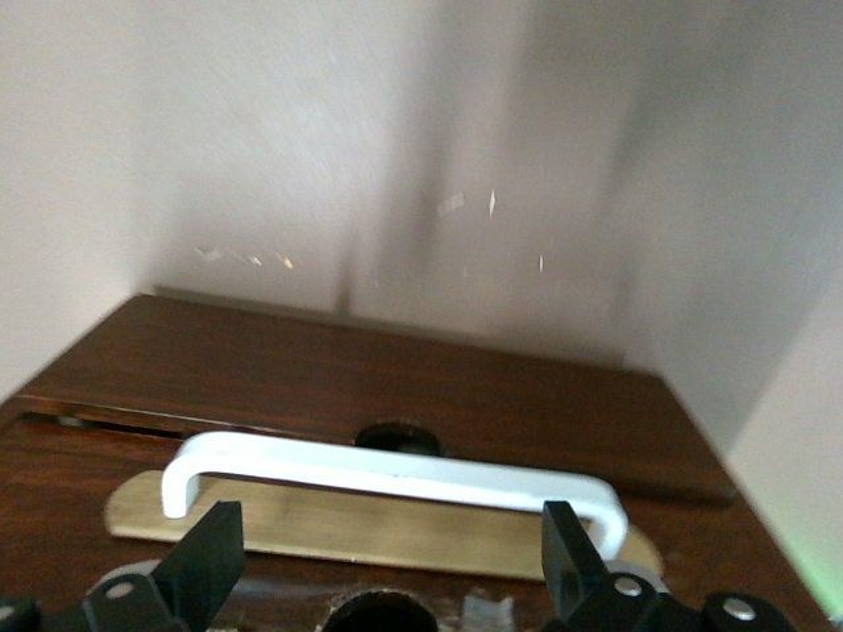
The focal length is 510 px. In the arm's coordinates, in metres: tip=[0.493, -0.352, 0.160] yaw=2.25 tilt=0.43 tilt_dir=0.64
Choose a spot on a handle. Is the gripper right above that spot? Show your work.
Handle: pixel (224, 453)
Spot straight below the gripper: (395, 485)
Gap right in the picture ~ -0.058 m
Gap up in the picture ~ 0.012 m
Picture right, in the arm's axes = (cos(yaw), sin(yaw)) = (cos(2.25), sin(2.25)) = (-0.628, 0.778)
Picture up, in the arm's axes = (-sin(yaw), cos(yaw)) = (-0.778, -0.628)
Move = gap right * picture right + gap up * picture up = -0.058 * (-0.628, 0.778) + 0.012 * (-0.778, -0.628) = (0.027, -0.053) m
Target = tip + move = (0.493, -0.352) + (0.027, -0.053) = (0.520, -0.405) m
Length of the move = sqrt(0.027**2 + (-0.053)**2) = 0.059 m
Lined up (within 0.02 m)? 0.059 >= 0.02, so no
